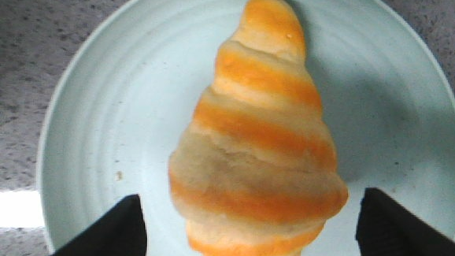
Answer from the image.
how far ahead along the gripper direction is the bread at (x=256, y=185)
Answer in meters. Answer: Roughly 0.042m.
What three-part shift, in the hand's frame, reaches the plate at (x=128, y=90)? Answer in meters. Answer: Left 0.066m, up 0.012m and forward 0.097m.
